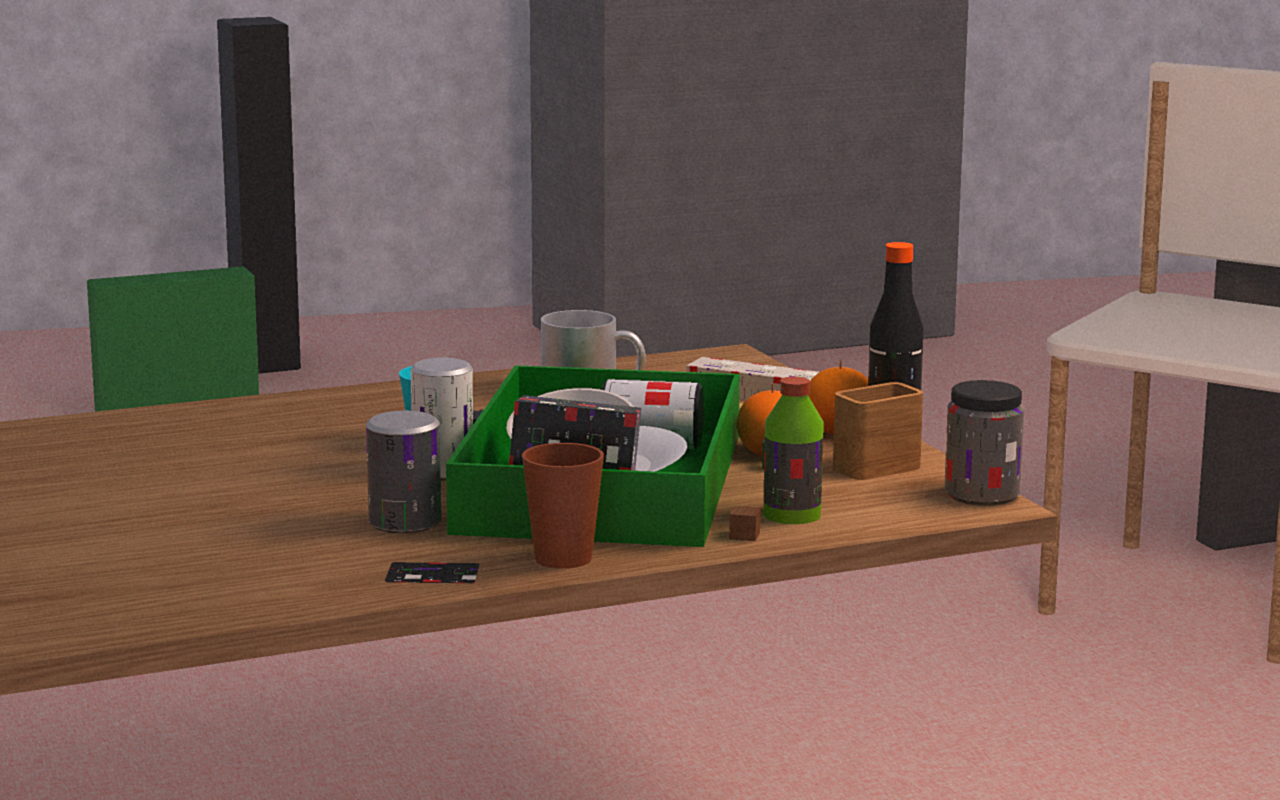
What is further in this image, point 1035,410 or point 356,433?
point 1035,410

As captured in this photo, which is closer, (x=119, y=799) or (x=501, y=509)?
(x=501, y=509)

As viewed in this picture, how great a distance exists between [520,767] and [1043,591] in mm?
1011

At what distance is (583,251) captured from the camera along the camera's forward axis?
17.348 ft

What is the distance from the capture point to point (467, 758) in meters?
3.298

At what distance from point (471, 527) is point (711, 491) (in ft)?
0.807

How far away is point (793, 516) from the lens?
241.2 centimetres

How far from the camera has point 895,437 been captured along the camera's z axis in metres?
2.565

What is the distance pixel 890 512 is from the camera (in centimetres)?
245.2

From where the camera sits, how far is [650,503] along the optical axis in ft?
7.681

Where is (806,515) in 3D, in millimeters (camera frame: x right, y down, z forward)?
(170, 118, 2415)

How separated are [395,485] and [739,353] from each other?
2.656 ft

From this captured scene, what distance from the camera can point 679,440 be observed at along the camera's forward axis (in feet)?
8.284

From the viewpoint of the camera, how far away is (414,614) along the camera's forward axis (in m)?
2.192

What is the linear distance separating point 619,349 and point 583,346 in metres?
2.448

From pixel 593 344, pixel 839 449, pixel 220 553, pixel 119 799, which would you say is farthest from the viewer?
pixel 119 799

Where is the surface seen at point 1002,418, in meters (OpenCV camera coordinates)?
(0.375, 0.019, 2.444)
